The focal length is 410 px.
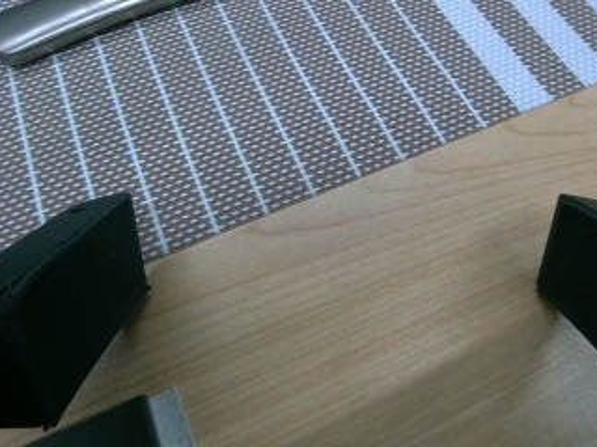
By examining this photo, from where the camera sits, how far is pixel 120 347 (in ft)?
0.30

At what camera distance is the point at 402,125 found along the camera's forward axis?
0.365 ft

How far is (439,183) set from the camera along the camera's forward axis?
0.342 ft

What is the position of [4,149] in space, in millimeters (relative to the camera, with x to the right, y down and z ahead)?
(-78, -20, 111)

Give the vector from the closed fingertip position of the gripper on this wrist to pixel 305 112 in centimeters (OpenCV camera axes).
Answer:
(-0.8, -2.7, 0.6)

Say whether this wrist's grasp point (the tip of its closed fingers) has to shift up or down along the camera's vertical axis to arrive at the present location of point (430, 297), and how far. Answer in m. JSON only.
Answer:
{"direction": "down", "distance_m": 0.022}

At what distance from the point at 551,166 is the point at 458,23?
0.06 m

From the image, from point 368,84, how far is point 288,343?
0.248ft

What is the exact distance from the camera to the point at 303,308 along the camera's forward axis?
0.09m

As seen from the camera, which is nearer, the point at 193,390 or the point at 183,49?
the point at 193,390

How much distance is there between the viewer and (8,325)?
5.4 cm

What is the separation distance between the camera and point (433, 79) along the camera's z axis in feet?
0.38

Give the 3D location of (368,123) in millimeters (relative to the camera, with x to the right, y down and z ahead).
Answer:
(20, -28, 112)

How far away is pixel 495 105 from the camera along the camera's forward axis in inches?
4.45

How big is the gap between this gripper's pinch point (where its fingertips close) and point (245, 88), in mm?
44

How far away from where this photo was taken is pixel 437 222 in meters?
0.10

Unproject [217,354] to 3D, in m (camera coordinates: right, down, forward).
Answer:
(-0.018, 0.029, 0.090)

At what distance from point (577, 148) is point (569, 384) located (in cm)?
6.3

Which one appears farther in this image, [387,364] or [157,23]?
[157,23]

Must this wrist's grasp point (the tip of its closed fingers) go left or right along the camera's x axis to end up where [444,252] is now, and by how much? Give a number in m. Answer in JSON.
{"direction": "right", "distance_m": 0.026}

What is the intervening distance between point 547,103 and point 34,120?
0.14m

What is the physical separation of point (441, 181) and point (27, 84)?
12.0cm

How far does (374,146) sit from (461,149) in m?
0.02

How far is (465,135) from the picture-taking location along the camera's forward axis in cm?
10.9

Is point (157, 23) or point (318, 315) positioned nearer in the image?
point (318, 315)
